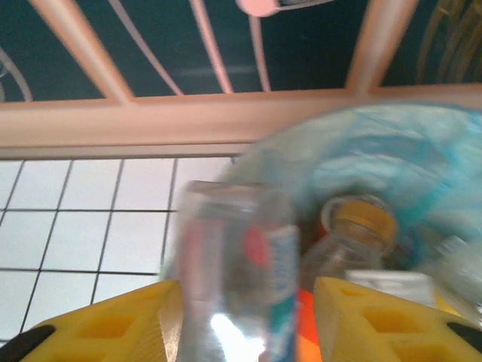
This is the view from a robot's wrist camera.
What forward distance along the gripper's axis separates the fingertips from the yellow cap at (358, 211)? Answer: 11.4 cm.
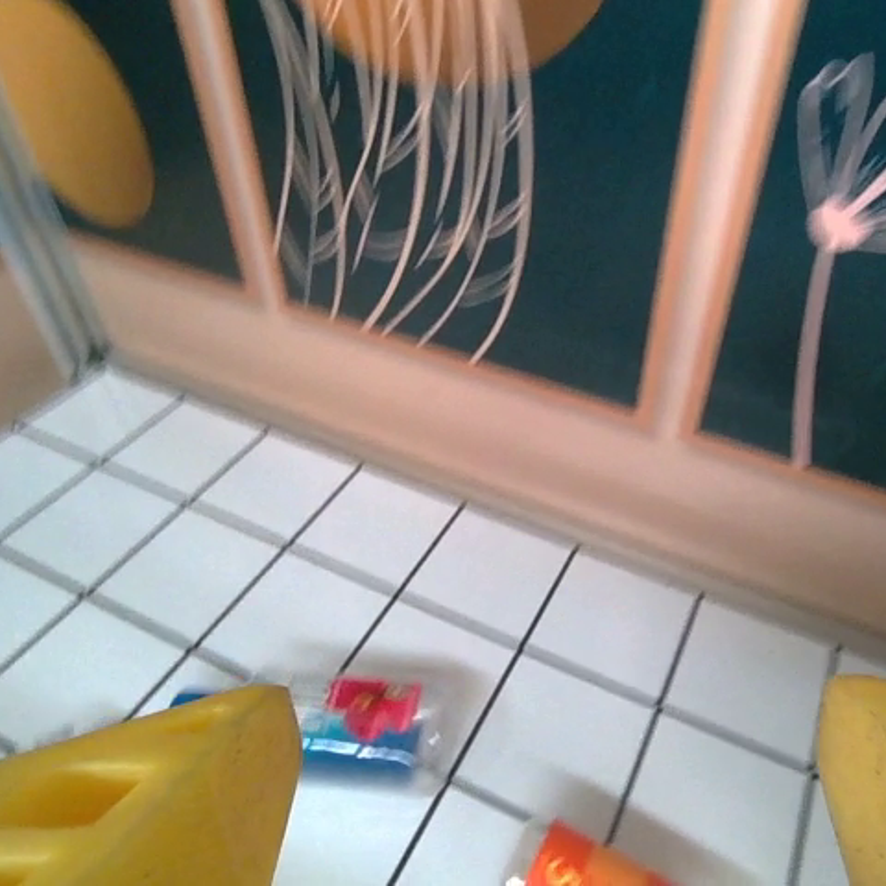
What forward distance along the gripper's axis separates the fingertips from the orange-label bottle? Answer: 15.7 cm.
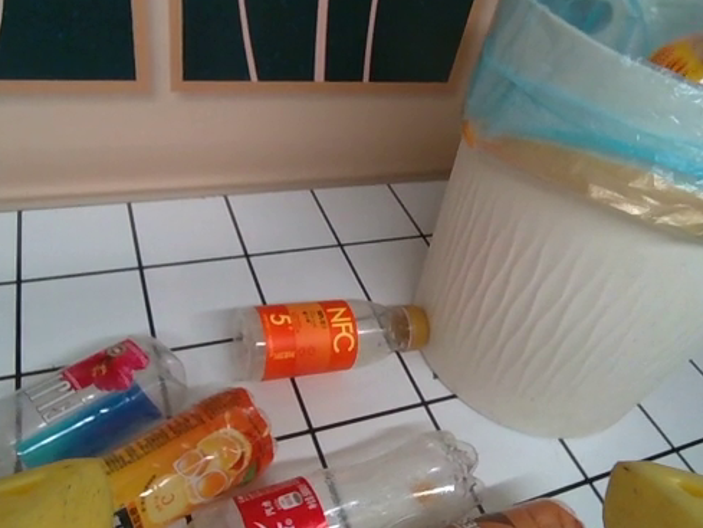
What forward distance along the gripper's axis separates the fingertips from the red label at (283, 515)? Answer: 15.9 cm.
